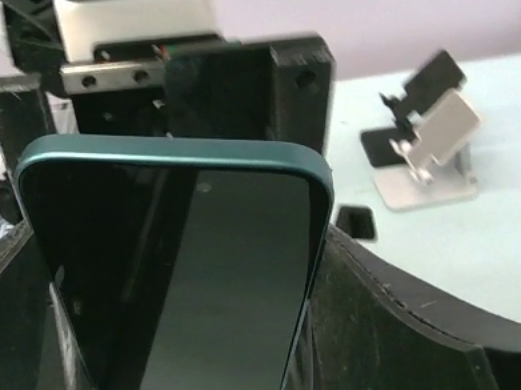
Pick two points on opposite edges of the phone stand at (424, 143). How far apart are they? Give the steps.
Actual size ~ 15.6 cm
Edges: (406, 84), (443, 202)
Apparent size = sqrt((443 - 406)**2 + (202 - 84)**2) = 124 px
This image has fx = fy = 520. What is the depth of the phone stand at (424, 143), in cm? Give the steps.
Depth = focal length * actual size / apparent size = 520 * 15.6 / 124 = 65.4 cm
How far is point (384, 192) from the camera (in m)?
0.646
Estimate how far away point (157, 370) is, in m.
0.157
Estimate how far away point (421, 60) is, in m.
0.877
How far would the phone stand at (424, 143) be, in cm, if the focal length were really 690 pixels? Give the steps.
Depth = focal length * actual size / apparent size = 690 * 15.6 / 124 = 86.8 cm
